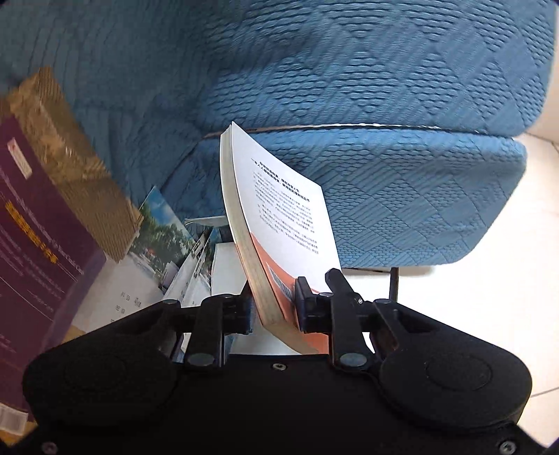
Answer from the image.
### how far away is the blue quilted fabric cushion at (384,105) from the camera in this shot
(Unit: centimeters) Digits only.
27.9

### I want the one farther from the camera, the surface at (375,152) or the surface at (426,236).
surface at (426,236)

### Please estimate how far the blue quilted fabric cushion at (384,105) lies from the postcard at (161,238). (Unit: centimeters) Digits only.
33.3

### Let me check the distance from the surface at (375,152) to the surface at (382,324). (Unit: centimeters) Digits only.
28.0

